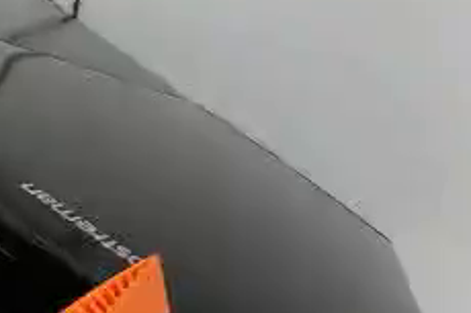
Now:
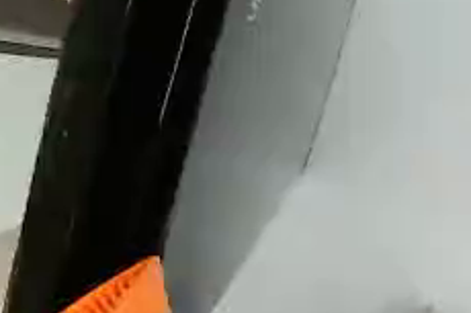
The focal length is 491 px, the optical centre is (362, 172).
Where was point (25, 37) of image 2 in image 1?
out of view
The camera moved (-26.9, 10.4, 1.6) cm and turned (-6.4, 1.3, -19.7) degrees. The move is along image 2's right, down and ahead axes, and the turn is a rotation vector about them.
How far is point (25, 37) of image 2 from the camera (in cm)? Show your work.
Same point in image 1: out of view, so can't triangulate
Depth by eye ≈ 53.5 cm
